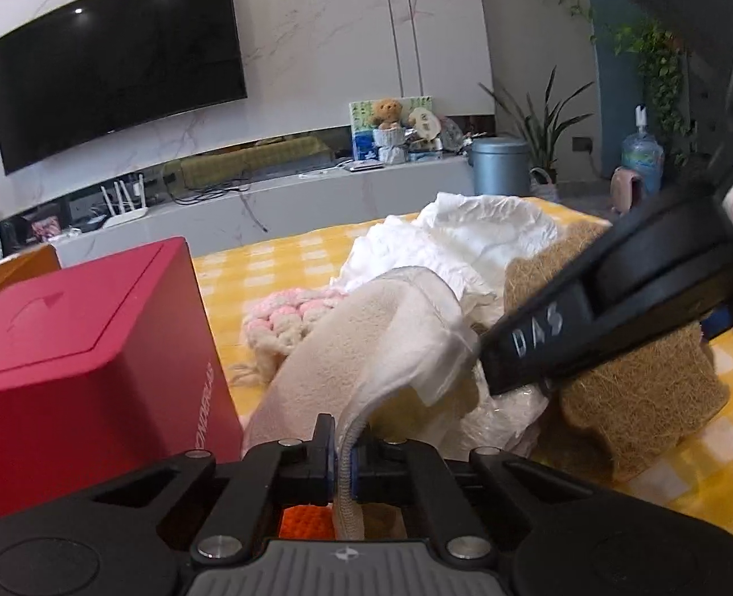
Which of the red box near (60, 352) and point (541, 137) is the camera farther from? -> Point (541, 137)
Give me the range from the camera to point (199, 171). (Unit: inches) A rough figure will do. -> 67 in
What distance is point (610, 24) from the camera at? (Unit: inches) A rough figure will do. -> 70 in
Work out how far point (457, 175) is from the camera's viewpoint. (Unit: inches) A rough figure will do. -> 68 in
